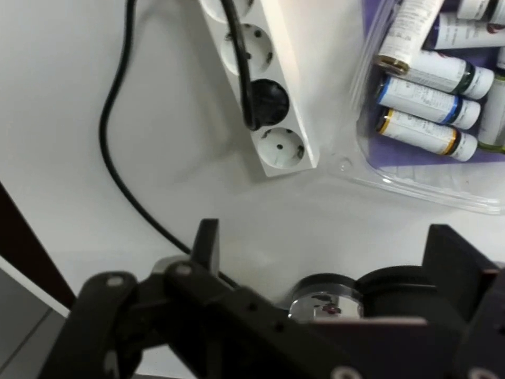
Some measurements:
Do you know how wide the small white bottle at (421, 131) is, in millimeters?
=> 22
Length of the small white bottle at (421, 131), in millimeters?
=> 77
